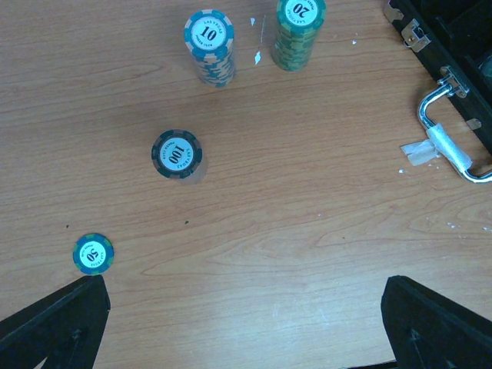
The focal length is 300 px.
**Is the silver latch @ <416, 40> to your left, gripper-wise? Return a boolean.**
False

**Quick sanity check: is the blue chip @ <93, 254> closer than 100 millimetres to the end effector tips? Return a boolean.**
False

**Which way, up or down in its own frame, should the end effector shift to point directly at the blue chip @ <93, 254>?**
Move down.

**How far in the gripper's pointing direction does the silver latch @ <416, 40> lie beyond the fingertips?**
The silver latch @ <416, 40> is 9.7 inches ahead.

